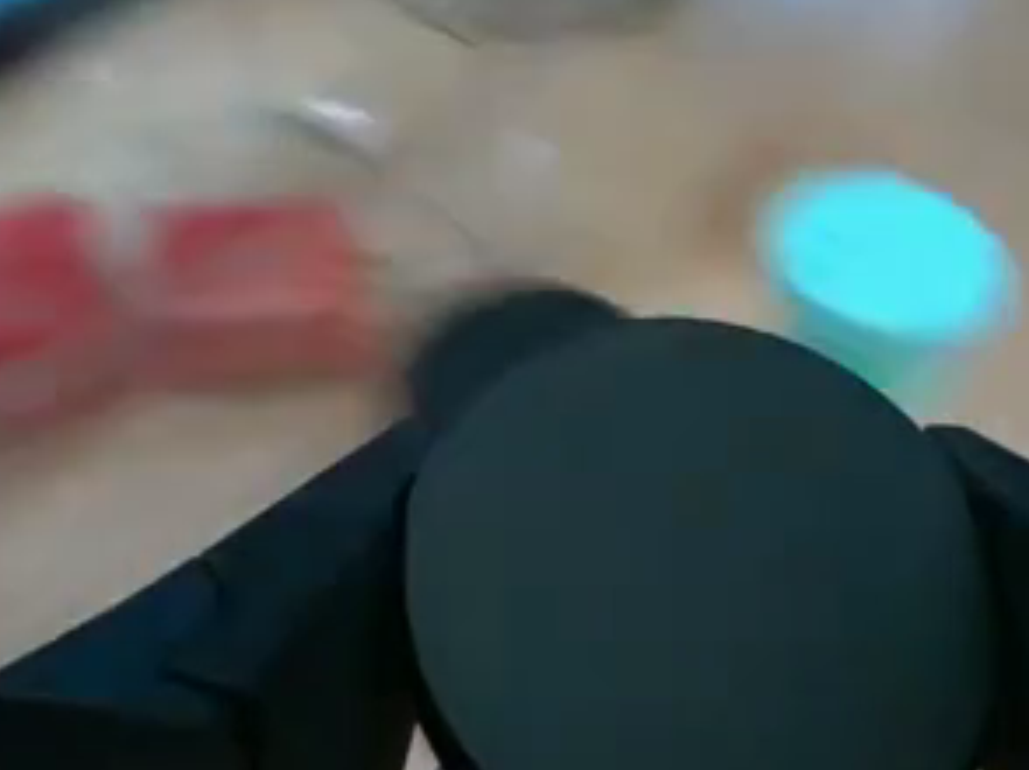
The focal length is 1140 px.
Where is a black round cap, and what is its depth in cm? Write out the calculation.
Location: (694, 600)
Edge pixels: (407, 603), (985, 603)
Size in pixels = 985 - 407 = 578 px
Real size ≈ 4.3 cm
Depth = focal length · real size / size in pixels = 1140 · 4.3 / 578 = 8.5 cm
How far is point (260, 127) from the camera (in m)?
0.399
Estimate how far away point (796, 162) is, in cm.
40.2
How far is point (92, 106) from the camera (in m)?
0.402
